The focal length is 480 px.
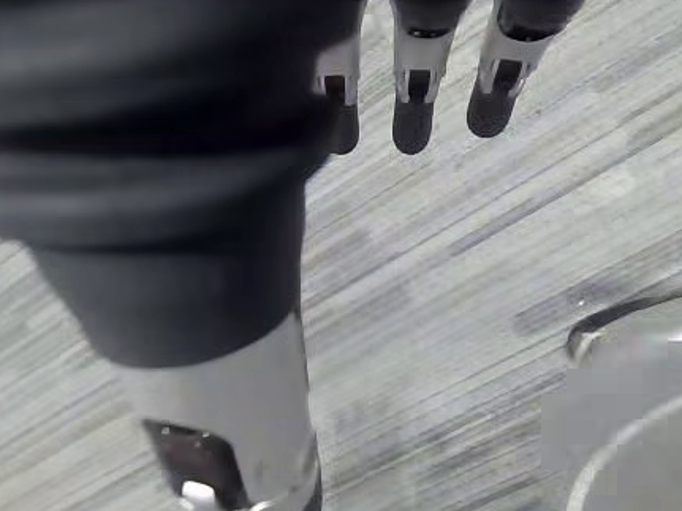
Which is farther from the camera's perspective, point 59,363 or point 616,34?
point 59,363

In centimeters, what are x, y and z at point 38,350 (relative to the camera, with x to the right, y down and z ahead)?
(-55.7, 17.5, 88.7)

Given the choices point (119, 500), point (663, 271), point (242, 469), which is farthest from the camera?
point (119, 500)

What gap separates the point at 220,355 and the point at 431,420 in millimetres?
585

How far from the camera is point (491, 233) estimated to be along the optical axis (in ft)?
2.00

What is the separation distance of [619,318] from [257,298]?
23.31 inches

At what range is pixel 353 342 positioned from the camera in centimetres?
65.4

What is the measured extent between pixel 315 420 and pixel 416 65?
587 millimetres

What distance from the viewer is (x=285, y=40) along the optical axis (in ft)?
0.15

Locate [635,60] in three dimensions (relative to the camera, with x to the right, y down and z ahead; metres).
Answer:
(0.363, -0.241, 0.583)

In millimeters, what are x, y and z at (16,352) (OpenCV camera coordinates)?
(-612, 183, 910)

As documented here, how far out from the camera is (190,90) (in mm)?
45

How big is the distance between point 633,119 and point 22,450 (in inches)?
43.07

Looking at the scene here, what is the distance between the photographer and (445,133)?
65.7cm

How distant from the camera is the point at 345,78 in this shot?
0.14 metres

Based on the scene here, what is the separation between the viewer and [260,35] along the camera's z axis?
0.04m

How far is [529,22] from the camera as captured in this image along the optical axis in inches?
4.51

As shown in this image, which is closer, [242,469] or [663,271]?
[242,469]

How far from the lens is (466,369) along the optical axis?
59.1 cm

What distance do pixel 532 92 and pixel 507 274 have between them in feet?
0.80

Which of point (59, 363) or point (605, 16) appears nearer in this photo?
point (605, 16)

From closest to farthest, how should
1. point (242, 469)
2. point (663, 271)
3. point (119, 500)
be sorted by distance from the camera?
point (242, 469) → point (663, 271) → point (119, 500)

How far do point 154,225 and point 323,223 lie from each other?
2.158 feet
